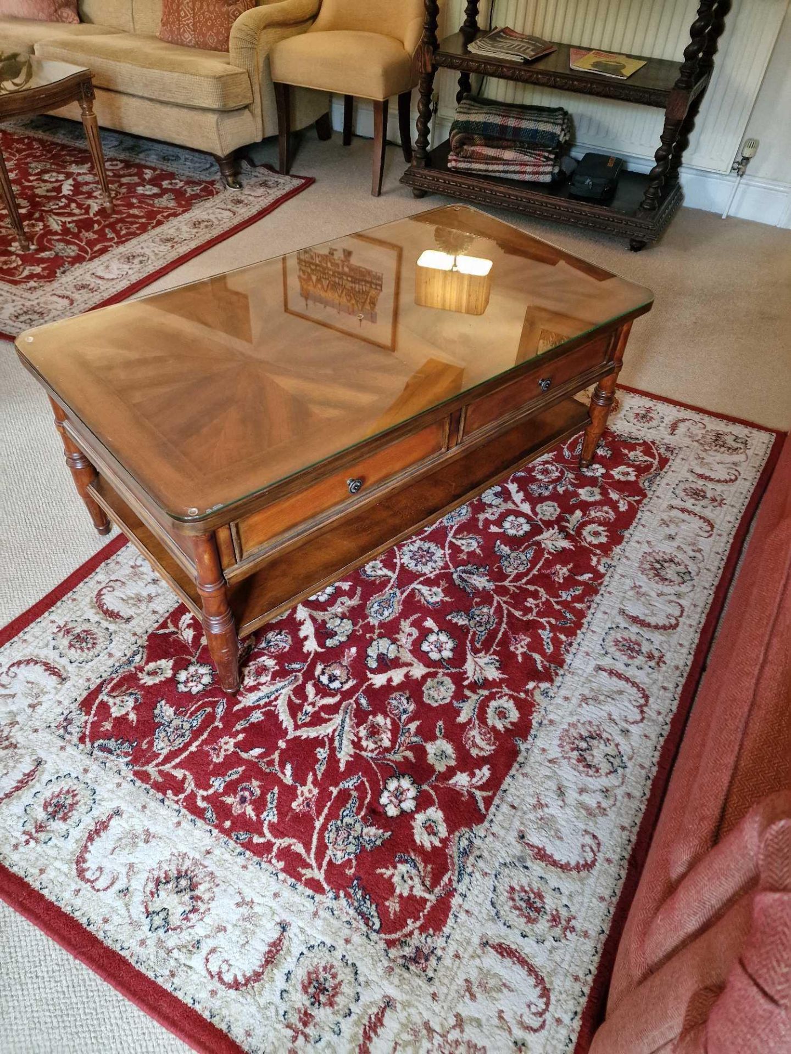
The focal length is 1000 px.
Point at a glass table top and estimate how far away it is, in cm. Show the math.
Pixel: (317, 348)
Opposite edges: (75, 411), (645, 290)
Span in pixels = √((645 - 75)² + (411 - 290)²) = 583 px
True span ≈ 121.5 cm
Distance from the camera = focal length · true span / span in pixels = 1000 · 121.5 / 583 = 208.4 cm
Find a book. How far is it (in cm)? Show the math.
Pixel: (511, 45)
Opposite edges: (468, 44), (556, 49)
Span in pixels = √((556 - 468)² + (49 - 44)²) = 88 px
True span ≈ 28.6 cm
Distance from the camera = focal length · true span / span in pixels = 1000 · 28.6 / 88 = 325.0 cm
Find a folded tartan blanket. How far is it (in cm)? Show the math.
Pixel: (508, 125)
Opposite edges: (451, 124), (571, 127)
Span in pixels = √((571 - 451)² + (127 - 124)²) = 120 px
True span ≈ 41.1 cm
Distance from the camera = focal length · true span / span in pixels = 1000 · 41.1 / 120 = 342.5 cm
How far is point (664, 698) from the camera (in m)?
2.077
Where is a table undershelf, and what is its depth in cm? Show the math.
Pixel: (551, 196)
Opposite edges: (403, 175), (671, 215)
Span in pixels = √((671 - 403)² + (215 - 175)²) = 271 px
True span ≈ 92.3 cm
Distance from the camera = focal length · true span / span in pixels = 1000 · 92.3 / 271 = 340.6 cm
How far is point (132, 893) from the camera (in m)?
1.825
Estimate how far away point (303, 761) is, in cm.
196.7
